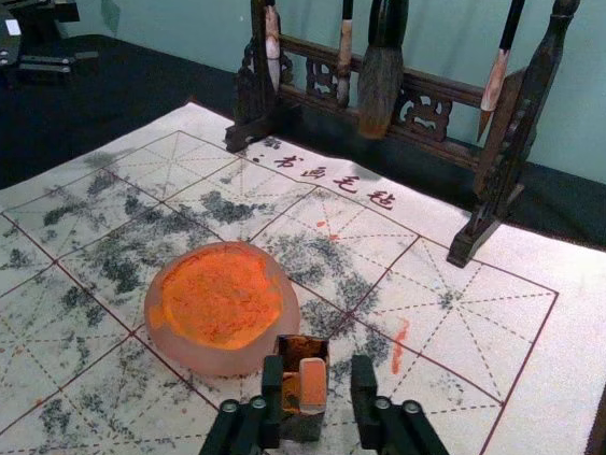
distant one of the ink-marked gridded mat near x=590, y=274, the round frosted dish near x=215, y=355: ink-marked gridded mat
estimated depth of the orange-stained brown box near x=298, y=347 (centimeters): 20
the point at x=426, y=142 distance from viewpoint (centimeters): 32
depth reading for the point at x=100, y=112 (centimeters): 51
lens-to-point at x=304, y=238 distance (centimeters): 32
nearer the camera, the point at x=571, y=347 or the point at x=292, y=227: point at x=571, y=347
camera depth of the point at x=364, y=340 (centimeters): 25
